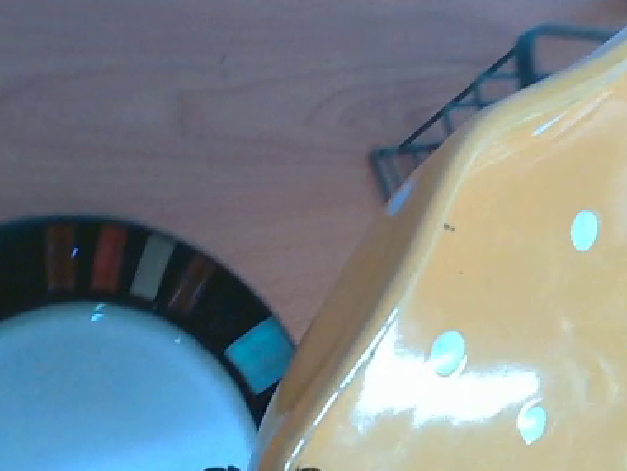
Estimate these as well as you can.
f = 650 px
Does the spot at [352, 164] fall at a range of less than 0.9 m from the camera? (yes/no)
Yes.
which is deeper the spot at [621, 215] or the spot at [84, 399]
The spot at [84, 399].
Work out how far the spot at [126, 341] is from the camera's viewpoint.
Around 0.256 m.
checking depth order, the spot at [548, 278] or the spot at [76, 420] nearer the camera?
The spot at [548, 278].
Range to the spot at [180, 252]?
Around 0.269 m.
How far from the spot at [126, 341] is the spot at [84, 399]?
Around 0.028 m.
